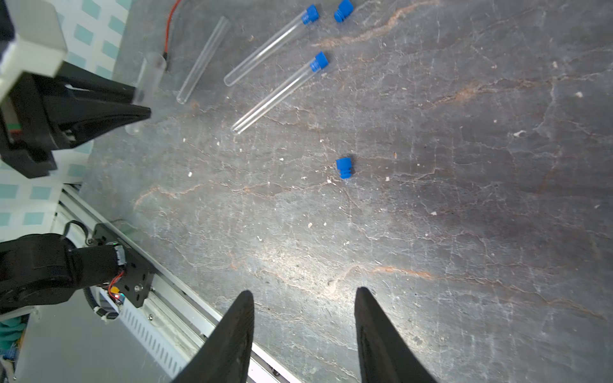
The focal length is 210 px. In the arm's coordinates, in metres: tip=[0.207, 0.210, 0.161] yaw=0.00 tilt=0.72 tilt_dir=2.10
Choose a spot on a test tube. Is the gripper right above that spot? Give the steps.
Test tube: pixel (318, 63)
Where the gripper would land: (359, 255)
Gap right in the image ≈ -0.042 m
Gap up in the image ≈ 0.215 m
Image right, in the arm's axes = (cos(yaw), sin(yaw)) = (cos(0.00), sin(0.00)) = (1.000, 0.000)
Image up, in the arm's axes = (-sin(yaw), cos(yaw)) = (0.000, 1.000)
Move = gap right * image right + gap up * image up = -0.042 * (1.000, 0.000) + 0.215 * (0.000, 1.000) = (-0.042, 0.215) m
New position = tip + move = (0.207, 0.210) + (-0.042, 0.215) = (0.165, 0.425) m
Distance to move = sqrt((-0.042)^2 + 0.215^2) = 0.219 m
Lined up (within 0.02 m)? 0.219 >= 0.02, so no
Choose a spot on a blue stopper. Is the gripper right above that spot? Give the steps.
Blue stopper: pixel (339, 13)
Where the gripper would land: (359, 255)
Gap right in the image ≈ -0.014 m
Gap up in the image ≈ 0.268 m
Image right, in the arm's axes = (cos(yaw), sin(yaw)) = (cos(0.00), sin(0.00)) = (1.000, 0.000)
Image up, in the arm's axes = (-sin(yaw), cos(yaw)) = (0.000, 1.000)
Move = gap right * image right + gap up * image up = -0.014 * (1.000, 0.000) + 0.268 * (0.000, 1.000) = (-0.014, 0.268) m
New position = tip + move = (0.207, 0.210) + (-0.014, 0.268) = (0.193, 0.478) m
Distance to move = sqrt((-0.014)^2 + 0.268^2) = 0.268 m
Lined up (within 0.02 m)? 0.268 >= 0.02, so no
